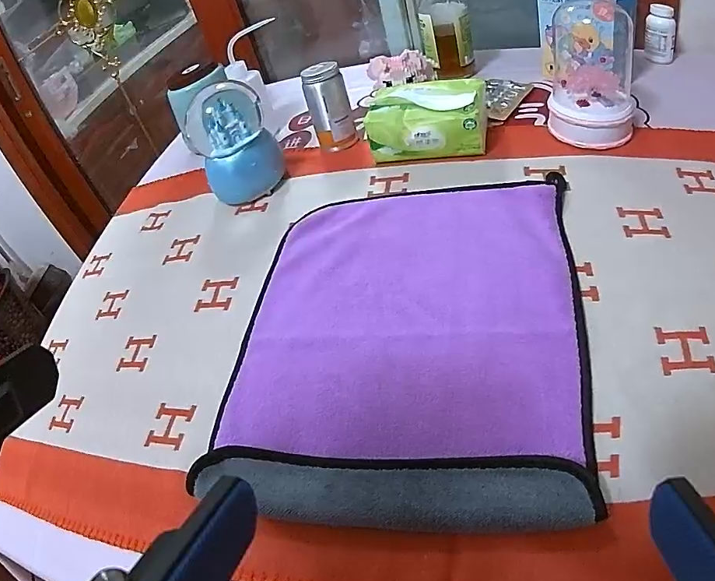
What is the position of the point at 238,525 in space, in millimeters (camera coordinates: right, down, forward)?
(-31, 56, 104)

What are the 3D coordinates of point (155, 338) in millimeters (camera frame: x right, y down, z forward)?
(-219, 45, 478)

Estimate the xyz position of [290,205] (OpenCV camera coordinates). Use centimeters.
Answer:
(-8.1, -9.9, 55.4)

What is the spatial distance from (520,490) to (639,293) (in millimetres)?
200

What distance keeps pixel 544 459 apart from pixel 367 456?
0.122 meters

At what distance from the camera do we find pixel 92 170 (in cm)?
124.0

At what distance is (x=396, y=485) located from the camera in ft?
0.960

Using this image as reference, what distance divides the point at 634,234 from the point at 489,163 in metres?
0.185

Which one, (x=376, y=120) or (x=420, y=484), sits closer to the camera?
(x=420, y=484)

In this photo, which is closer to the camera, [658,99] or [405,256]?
[405,256]

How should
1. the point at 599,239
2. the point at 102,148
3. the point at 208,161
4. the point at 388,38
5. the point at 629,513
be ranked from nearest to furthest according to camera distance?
the point at 629,513, the point at 599,239, the point at 208,161, the point at 388,38, the point at 102,148

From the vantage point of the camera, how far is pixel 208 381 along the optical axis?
0.416m

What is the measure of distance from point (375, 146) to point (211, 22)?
0.547 metres

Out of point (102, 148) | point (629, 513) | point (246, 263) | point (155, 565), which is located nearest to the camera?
point (155, 565)

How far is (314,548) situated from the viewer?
0.291 metres

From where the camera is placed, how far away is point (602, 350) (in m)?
0.322

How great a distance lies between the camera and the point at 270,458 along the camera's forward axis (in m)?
0.333

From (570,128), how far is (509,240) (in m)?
0.189

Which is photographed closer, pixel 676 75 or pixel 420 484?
pixel 420 484

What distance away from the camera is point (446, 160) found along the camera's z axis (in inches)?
20.89

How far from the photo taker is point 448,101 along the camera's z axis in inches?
19.46

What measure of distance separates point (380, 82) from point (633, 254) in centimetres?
41.6

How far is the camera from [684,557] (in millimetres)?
73
